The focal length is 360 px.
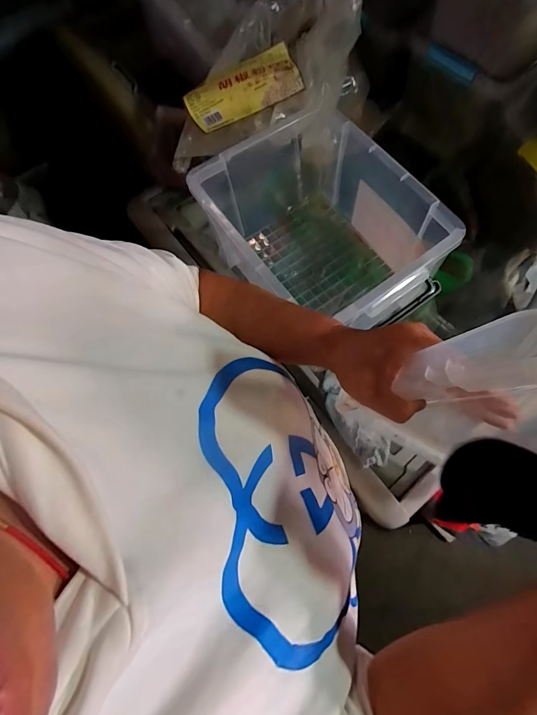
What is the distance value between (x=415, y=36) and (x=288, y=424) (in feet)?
2.476

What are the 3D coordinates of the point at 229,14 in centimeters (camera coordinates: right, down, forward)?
(-7.4, -71.6, 72.1)

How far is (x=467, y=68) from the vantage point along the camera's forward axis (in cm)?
53.4

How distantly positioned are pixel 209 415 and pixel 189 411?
0.016m

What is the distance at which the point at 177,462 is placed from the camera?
0.222 metres

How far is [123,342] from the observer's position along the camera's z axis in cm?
23.7

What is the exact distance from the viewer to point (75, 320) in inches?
8.61

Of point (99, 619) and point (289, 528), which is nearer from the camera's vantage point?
point (99, 619)

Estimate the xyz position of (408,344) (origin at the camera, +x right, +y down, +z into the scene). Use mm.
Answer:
(106, -11, 258)

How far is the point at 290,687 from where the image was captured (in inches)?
9.11

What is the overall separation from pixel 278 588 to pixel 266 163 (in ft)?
2.056

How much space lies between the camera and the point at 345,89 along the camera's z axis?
667 millimetres

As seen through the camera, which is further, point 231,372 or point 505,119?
point 505,119

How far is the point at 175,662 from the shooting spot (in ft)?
0.624

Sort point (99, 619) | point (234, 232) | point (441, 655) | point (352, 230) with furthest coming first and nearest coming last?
point (352, 230) → point (234, 232) → point (441, 655) → point (99, 619)

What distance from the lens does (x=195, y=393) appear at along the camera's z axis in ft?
0.840

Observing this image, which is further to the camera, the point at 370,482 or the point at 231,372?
the point at 370,482

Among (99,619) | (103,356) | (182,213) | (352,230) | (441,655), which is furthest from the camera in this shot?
(182,213)

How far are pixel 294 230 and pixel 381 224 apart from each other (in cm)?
16.8

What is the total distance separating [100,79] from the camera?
1.075 m

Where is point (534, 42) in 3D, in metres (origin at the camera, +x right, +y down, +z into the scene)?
(0.410, -0.486, 0.480)

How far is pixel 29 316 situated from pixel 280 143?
534 millimetres

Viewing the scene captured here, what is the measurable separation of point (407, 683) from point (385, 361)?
0.225 metres
